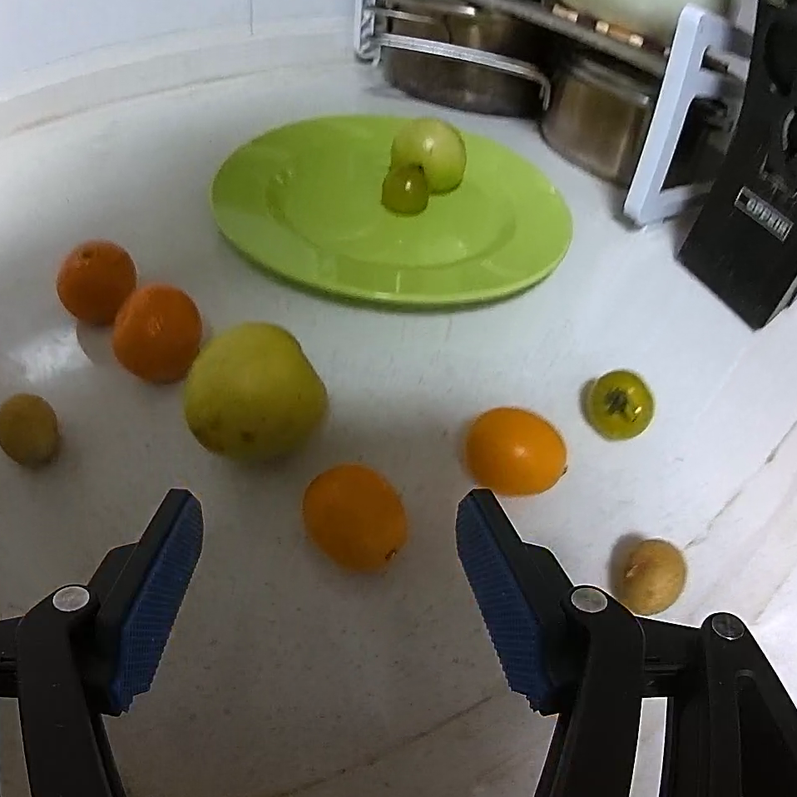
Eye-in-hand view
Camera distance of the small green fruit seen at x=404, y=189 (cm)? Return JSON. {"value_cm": 28.8}
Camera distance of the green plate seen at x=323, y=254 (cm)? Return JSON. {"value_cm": 26.1}
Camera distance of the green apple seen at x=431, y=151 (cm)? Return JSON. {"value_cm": 29.5}
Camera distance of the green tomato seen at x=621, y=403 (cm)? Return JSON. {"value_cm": 18.4}
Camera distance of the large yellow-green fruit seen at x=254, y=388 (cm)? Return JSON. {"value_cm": 16.3}
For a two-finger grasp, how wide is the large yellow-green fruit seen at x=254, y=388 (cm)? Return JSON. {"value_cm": 4.7}
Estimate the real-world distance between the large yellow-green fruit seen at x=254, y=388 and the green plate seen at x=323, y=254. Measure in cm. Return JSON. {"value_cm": 11.9}
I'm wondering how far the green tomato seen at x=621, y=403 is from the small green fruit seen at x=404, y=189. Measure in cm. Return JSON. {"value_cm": 17.4}
